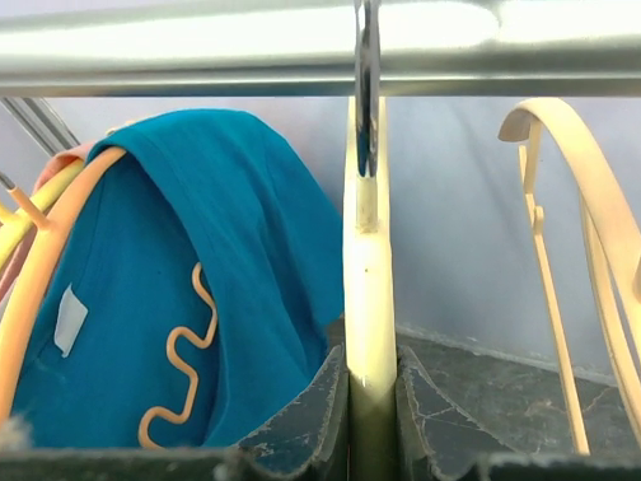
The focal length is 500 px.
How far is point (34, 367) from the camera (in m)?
0.195
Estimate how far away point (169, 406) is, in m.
0.262
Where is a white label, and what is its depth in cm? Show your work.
Pixel: (73, 311)
Endpoints: (62, 354), (76, 298)
Apparent size = √((76 - 62)² + (354 - 298)²) = 58 px
Physical size ≈ 2.6 cm
Distance = focal length × physical size / apparent size = 500 × 2.6 / 58 = 22.4 cm
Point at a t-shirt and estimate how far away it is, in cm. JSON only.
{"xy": [209, 188], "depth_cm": 31.6}
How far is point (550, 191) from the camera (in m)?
0.401
